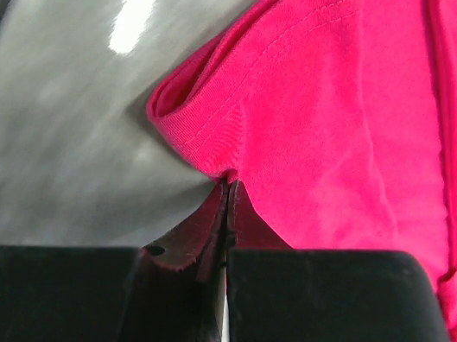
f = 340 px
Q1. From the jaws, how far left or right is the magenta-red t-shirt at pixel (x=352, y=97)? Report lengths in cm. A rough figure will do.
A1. Right 6 cm.

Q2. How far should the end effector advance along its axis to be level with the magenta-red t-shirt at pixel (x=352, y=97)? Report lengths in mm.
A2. 51 mm.

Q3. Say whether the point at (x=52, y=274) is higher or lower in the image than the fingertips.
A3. Lower.

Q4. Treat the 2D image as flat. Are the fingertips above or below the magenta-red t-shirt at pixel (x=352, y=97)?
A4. Below.

